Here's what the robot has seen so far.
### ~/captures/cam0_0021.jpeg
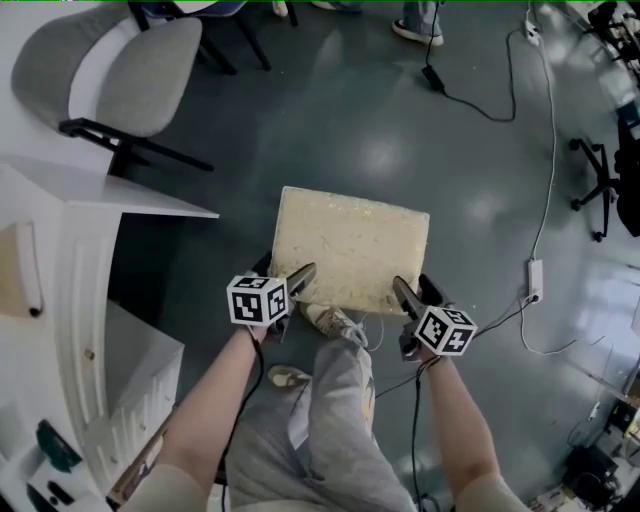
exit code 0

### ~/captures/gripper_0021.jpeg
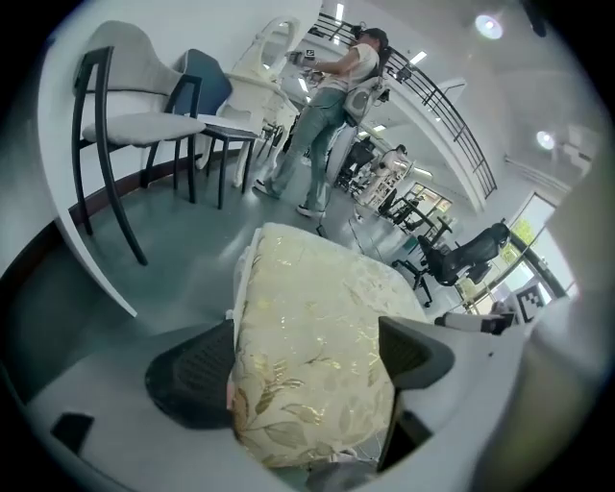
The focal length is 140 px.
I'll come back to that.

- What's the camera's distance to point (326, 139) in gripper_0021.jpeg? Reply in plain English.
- The photo places point (326, 139) in gripper_0021.jpeg at a depth of 92.0 centimetres.
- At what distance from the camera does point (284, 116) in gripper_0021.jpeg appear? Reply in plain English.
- Relative to the camera, point (284, 116) in gripper_0021.jpeg sits at a depth of 109.8 centimetres.
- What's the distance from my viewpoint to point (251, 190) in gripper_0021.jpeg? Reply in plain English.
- In camera coordinates, point (251, 190) in gripper_0021.jpeg has a depth of 111.0 centimetres.
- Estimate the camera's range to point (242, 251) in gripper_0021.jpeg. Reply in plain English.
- Point (242, 251) in gripper_0021.jpeg has a depth from the camera of 67.6 centimetres.
